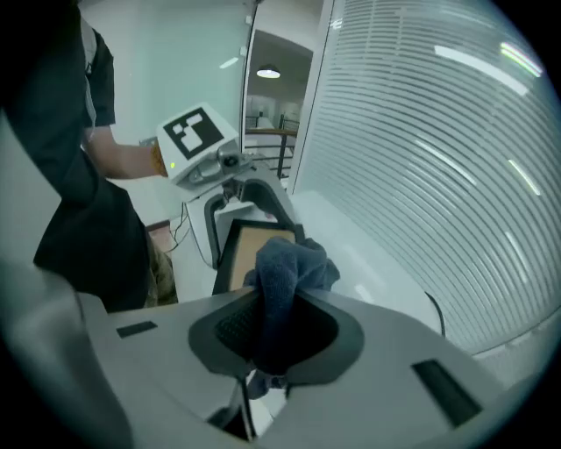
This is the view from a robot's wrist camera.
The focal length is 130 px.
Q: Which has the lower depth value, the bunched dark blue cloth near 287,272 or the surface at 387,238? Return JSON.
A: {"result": "bunched dark blue cloth near 287,272"}
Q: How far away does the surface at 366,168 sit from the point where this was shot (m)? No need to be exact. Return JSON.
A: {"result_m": 0.37}
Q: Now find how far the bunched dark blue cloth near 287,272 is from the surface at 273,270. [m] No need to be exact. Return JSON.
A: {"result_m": 0.01}
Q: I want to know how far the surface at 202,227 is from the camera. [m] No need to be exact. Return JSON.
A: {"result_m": 0.14}
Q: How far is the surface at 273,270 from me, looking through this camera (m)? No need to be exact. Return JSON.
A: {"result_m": 0.09}
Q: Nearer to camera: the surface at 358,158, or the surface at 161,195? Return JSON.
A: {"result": "surface at 358,158"}
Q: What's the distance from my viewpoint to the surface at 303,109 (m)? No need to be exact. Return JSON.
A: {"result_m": 0.45}
